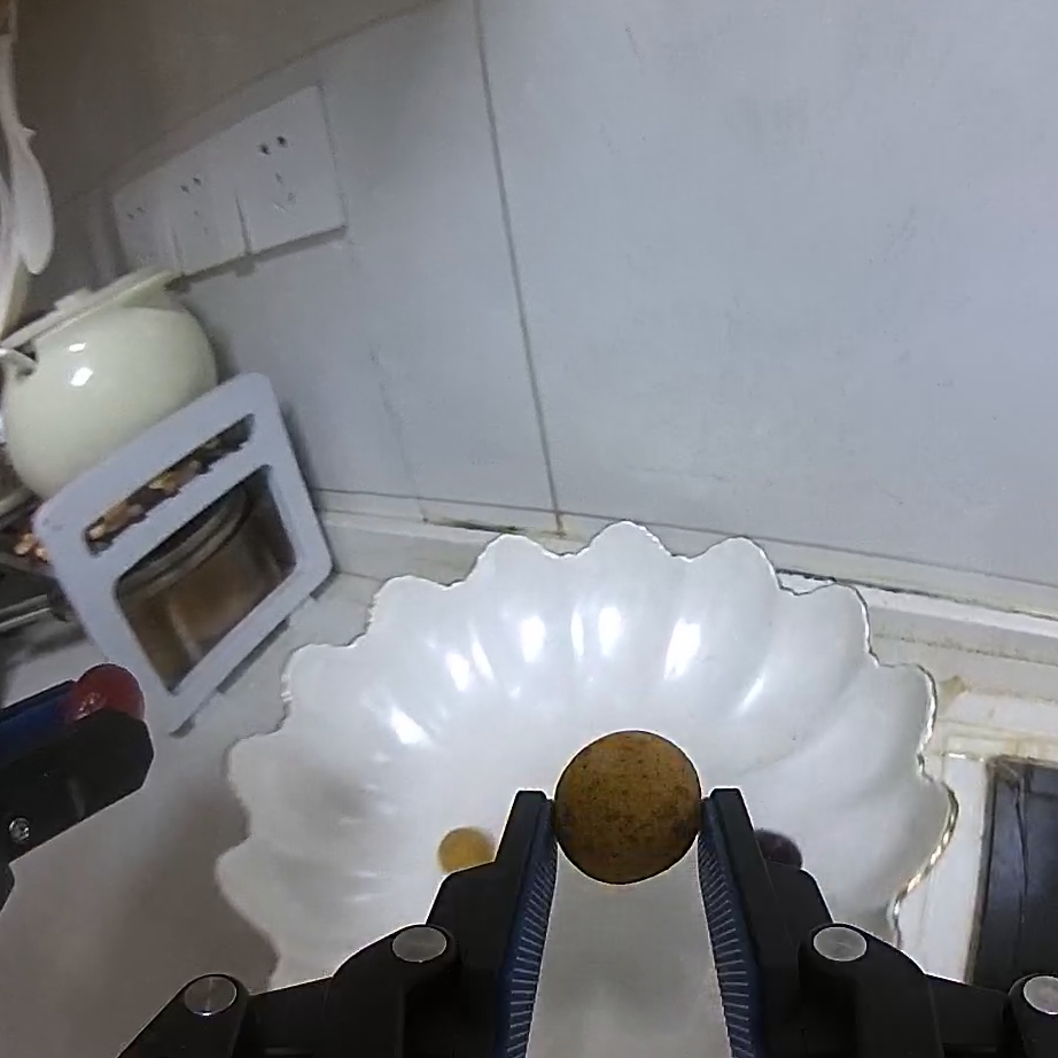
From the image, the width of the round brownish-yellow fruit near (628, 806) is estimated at 0.025 m.
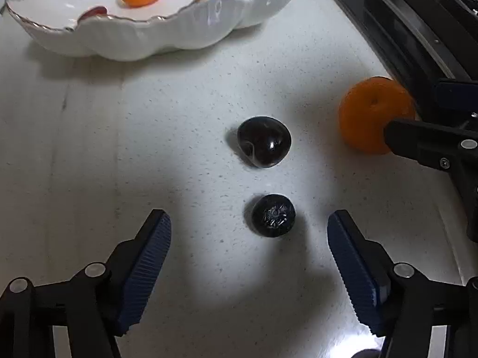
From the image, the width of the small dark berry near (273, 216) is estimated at 0.022 m.
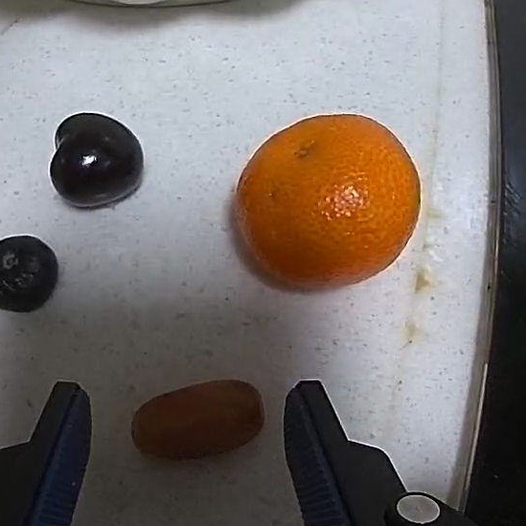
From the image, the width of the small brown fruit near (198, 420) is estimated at 0.017 m.
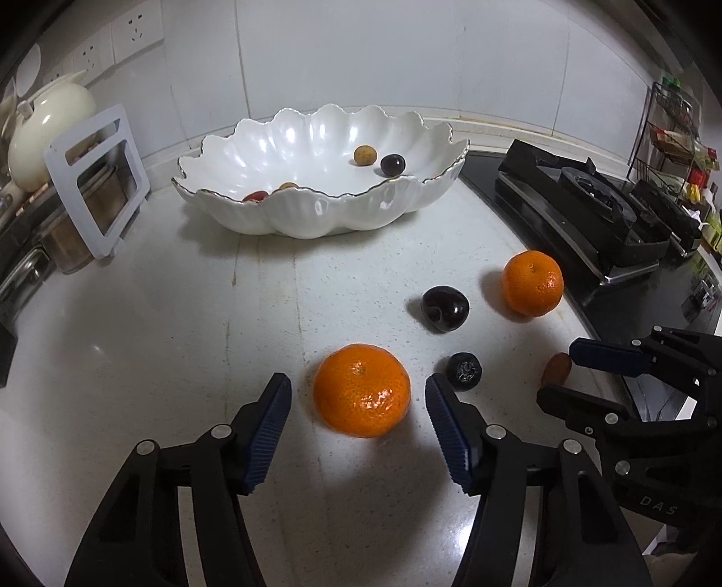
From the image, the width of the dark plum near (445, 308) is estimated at 0.029 m.
